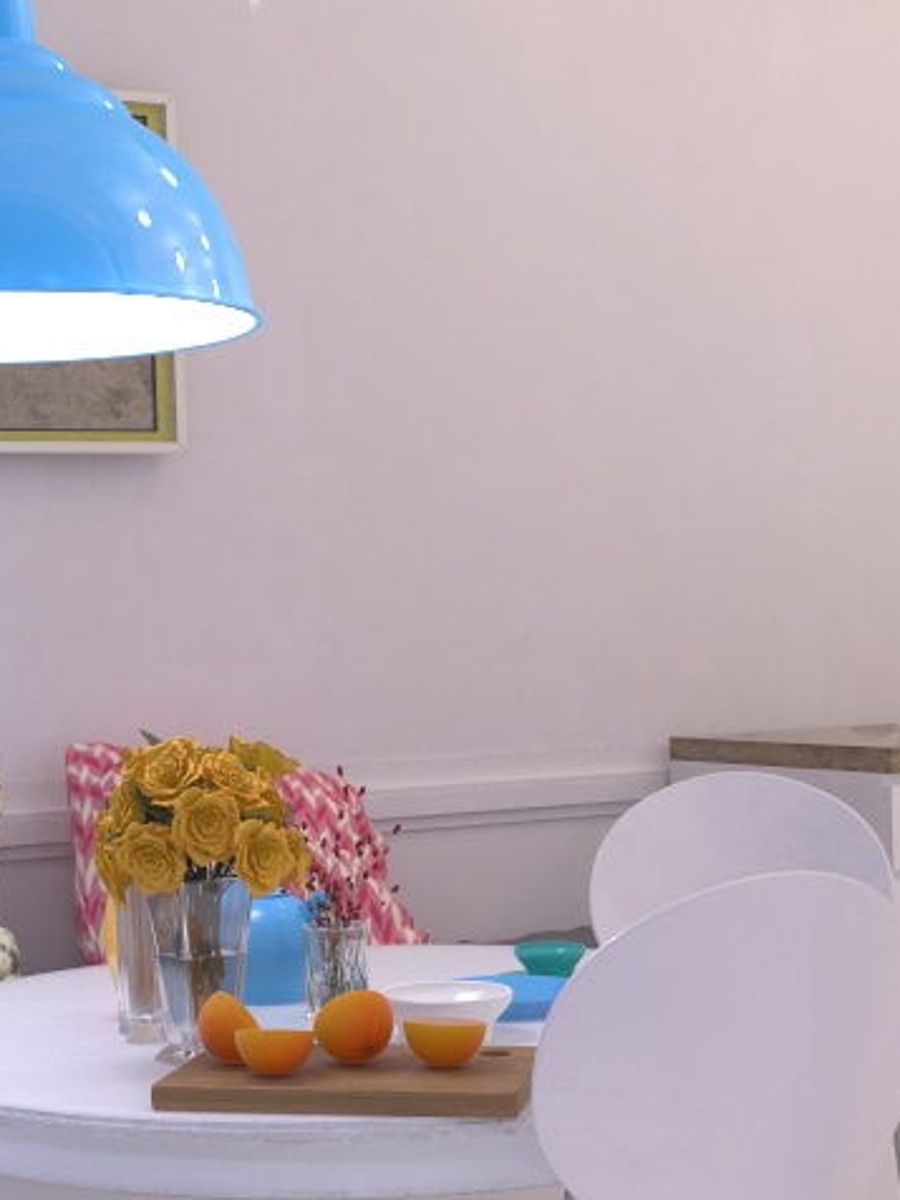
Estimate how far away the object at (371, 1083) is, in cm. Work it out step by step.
Endpoints: (162, 1075), (531, 1083)
Physical size ~ 35.7 cm
Apparent size = sqrt((531 - 162)**2 + (1083 - 1075)**2) = 369 px
Focal length ~ 2240 px
Distance from the camera = focal length * physical size / apparent size = 2240 * 35.7 / 369 = 216.7 cm
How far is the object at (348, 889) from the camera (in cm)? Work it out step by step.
Endpoints: (301, 766), (331, 1001)
Physical size ~ 27.4 cm
Apparent size = sqrt((331 - 301)**2 + (1001 - 766)**2) = 237 px
Distance from the camera = focal length * physical size / apparent size = 2240 * 27.4 / 237 = 259.0 cm
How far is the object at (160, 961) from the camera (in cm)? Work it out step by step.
Endpoints: (182, 884), (184, 1058)
Physical size ~ 19.3 cm
Apparent size = sqrt((184 - 182)**2 + (1058 - 884)**2) = 174 px
Distance from the camera = focal length * physical size / apparent size = 2240 * 19.3 / 174 = 248.5 cm
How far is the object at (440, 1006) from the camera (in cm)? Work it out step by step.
Endpoints: (384, 995), (511, 999)
Physical size ~ 13.7 cm
Apparent size = sqrt((511 - 384)**2 + (999 - 995)**2) = 127 px
Distance from the camera = focal length * physical size / apparent size = 2240 * 13.7 / 127 = 241.6 cm
